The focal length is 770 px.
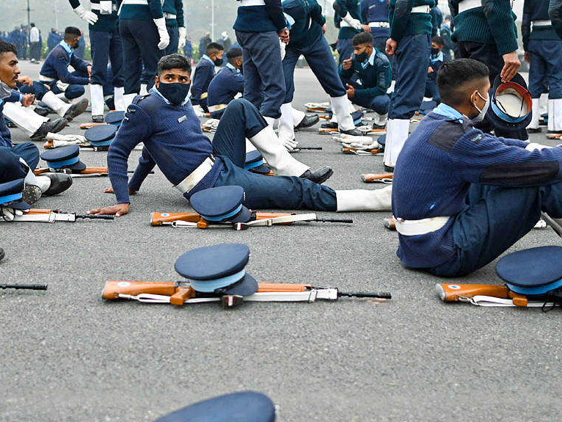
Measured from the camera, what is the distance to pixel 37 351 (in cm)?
269

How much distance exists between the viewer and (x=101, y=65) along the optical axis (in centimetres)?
1054

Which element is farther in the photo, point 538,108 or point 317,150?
point 538,108

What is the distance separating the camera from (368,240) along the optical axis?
445 cm

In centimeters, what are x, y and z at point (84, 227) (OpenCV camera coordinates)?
(-120, 10, 464)

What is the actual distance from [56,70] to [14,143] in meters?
3.49

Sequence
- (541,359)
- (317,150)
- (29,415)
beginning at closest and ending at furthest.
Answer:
1. (29,415)
2. (541,359)
3. (317,150)

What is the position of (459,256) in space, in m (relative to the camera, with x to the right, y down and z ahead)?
(0.82, 0.21, 3.61)

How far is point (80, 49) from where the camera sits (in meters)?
36.4

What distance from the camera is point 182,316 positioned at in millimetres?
3077

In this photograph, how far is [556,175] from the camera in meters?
3.40

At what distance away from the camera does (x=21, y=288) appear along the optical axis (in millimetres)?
3334

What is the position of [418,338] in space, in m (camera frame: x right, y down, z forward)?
(0.52, 0.48, 2.93)

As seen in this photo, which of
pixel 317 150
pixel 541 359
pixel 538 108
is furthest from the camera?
pixel 538 108

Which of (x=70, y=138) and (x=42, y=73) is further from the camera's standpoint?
(x=42, y=73)

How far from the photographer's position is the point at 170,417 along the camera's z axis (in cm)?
181

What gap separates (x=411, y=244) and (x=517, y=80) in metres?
2.43

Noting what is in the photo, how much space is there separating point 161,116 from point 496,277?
2.33 m

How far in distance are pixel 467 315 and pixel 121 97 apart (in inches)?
288

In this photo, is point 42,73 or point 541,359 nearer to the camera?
point 541,359

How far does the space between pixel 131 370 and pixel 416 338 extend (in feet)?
3.55

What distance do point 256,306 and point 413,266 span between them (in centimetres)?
96

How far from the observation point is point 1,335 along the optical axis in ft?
9.26
